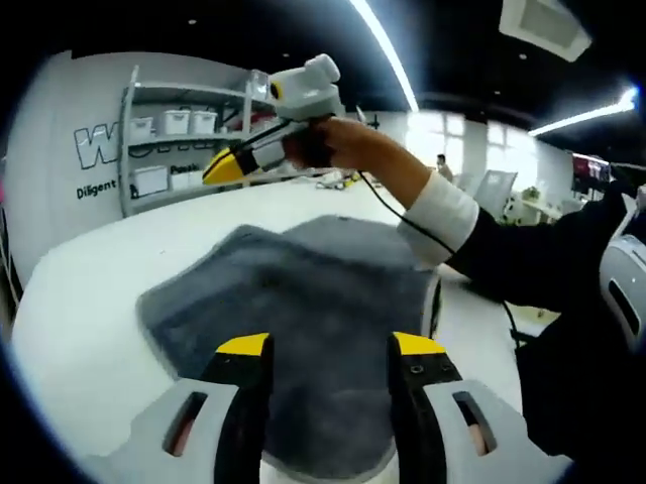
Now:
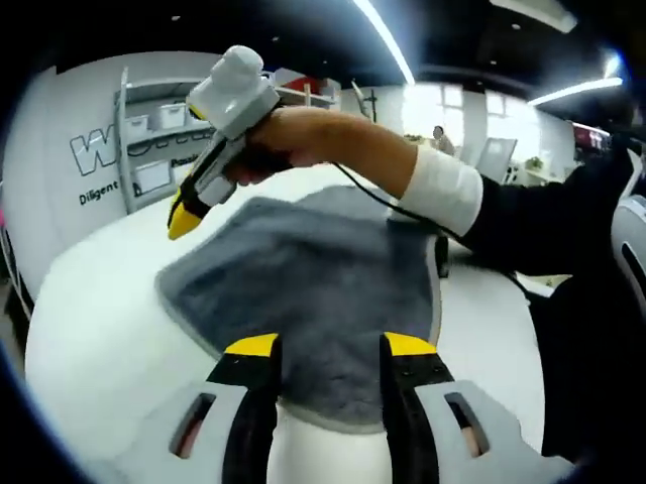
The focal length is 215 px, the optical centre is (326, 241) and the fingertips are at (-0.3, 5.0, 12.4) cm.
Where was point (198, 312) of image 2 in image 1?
[178, 348]
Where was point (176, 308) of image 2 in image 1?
[155, 339]
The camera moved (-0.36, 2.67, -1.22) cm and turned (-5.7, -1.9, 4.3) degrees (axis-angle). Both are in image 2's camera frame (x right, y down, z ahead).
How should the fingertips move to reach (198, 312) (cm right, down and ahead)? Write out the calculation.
In image 1: (178, 348)
Lens distortion: too large to triangulate
Estimated depth ~ 17.7 cm
Right of the camera ~ -12.7 cm
Down from the camera ~ 7.0 cm
Offset = (right, down, depth) - fingertips = (-12.7, 7.0, 17.7) - (-0.3, 5.0, 12.4) = (-12.4, 2.0, 5.3) cm
Between the fingers? no
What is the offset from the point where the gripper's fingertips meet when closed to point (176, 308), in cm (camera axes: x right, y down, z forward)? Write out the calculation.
In image 1: (155, 339)
Lens distortion: too large to triangulate
Estimated depth ~ 18.0 cm
Right of the camera ~ -16.1 cm
Down from the camera ~ 7.1 cm
Offset = (right, down, depth) - fingertips = (-16.1, 7.1, 18.0) - (-0.3, 5.0, 12.4) = (-15.8, 2.1, 5.6) cm
Between the fingers? no
